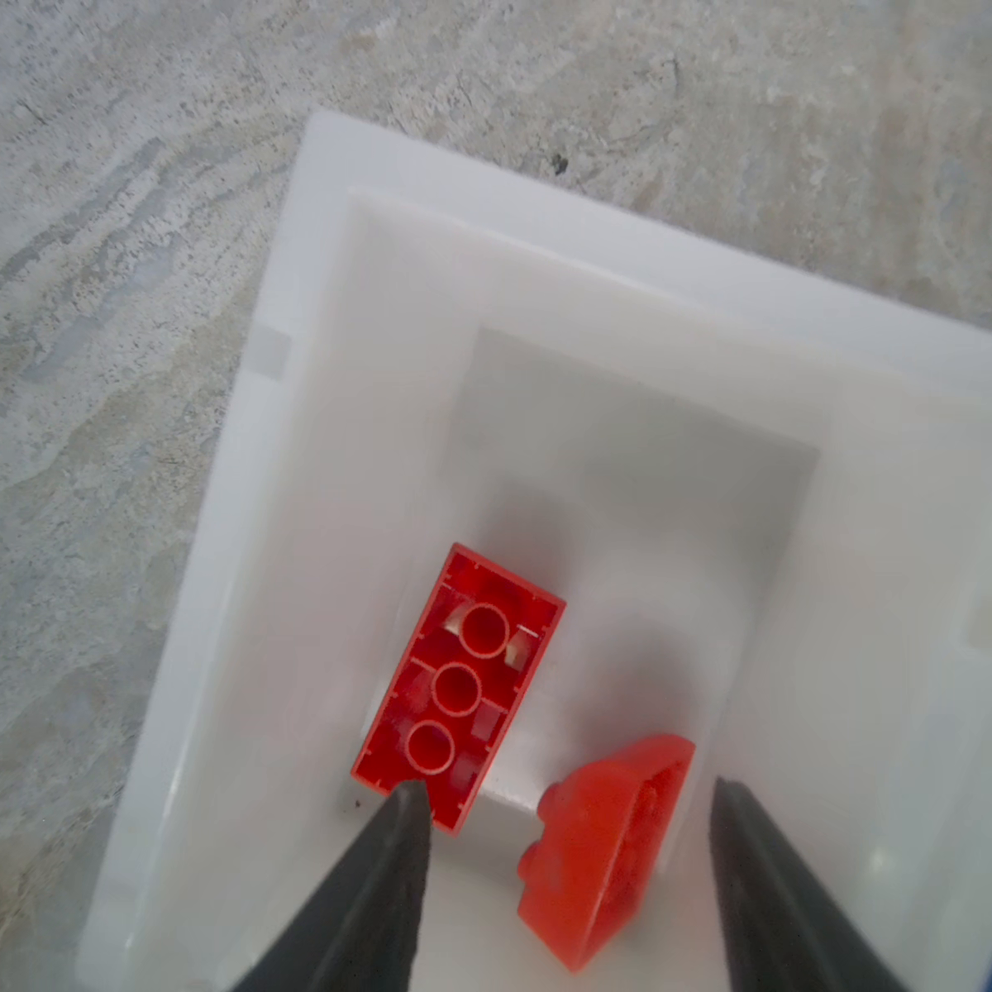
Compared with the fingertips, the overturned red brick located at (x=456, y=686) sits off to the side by 3 centimetres to the left.
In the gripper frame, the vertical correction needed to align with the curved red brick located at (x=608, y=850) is 4 centimetres down.
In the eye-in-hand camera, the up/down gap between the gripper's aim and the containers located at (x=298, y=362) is 7 centimetres up.
